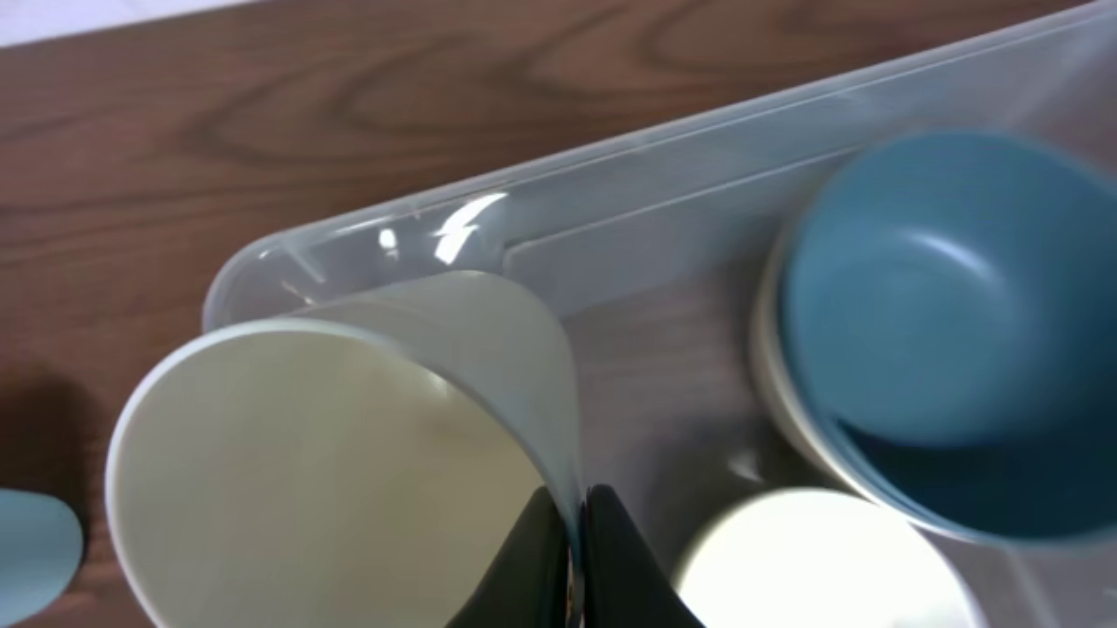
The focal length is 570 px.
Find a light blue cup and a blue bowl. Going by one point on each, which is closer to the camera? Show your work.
Light blue cup: at (41, 531), depth ≈ 25.2 cm
Blue bowl: at (948, 297), depth ≈ 28.6 cm
Depths: 25.2 < 28.6
Closer: light blue cup
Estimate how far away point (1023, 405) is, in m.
0.26
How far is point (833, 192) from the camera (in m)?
0.24
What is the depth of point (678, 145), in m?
0.20
